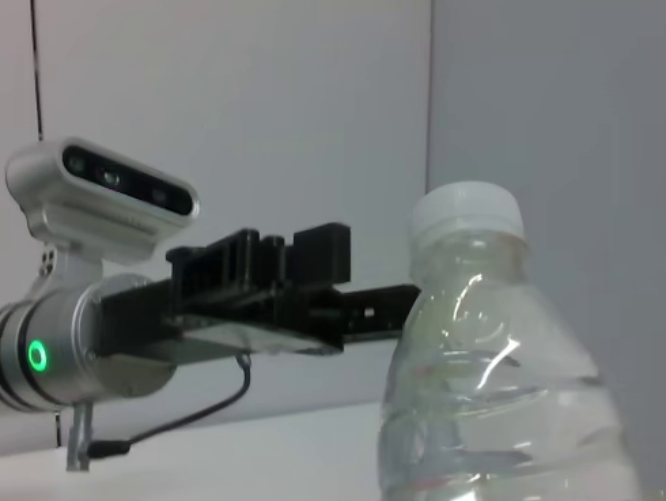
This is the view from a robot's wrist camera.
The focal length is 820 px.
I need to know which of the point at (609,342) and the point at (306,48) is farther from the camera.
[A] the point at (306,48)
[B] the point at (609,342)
A
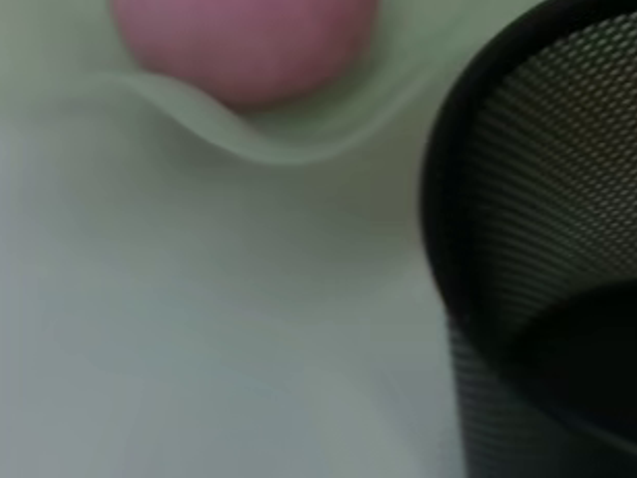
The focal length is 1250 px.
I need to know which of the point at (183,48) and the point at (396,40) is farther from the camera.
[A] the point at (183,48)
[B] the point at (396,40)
B
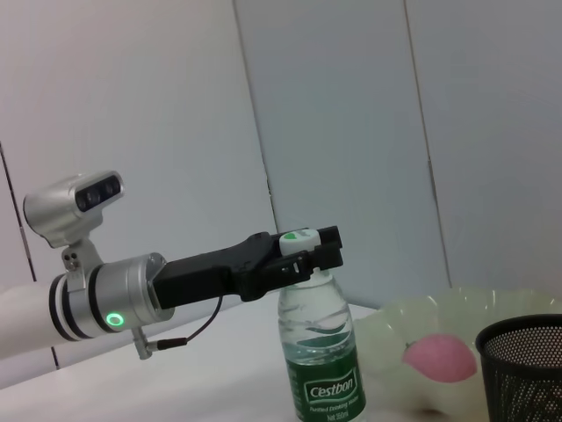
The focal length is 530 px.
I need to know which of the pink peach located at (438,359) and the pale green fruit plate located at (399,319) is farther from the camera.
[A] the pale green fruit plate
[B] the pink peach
A
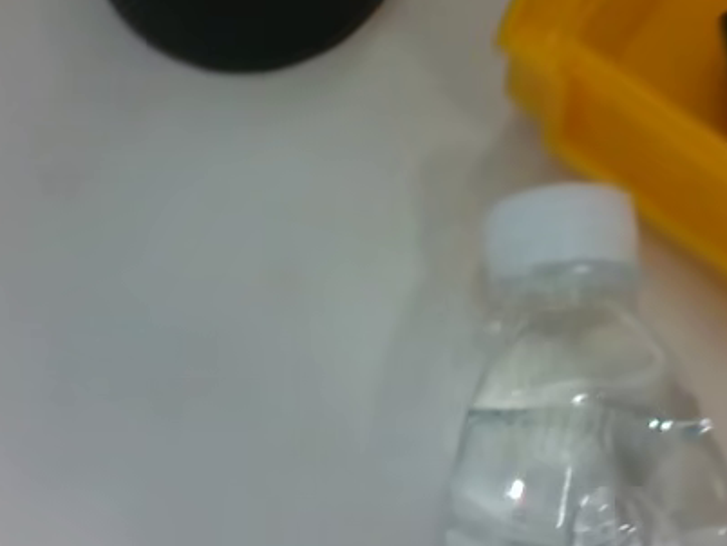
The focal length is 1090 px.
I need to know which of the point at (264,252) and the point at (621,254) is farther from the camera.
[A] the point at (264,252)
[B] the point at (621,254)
A
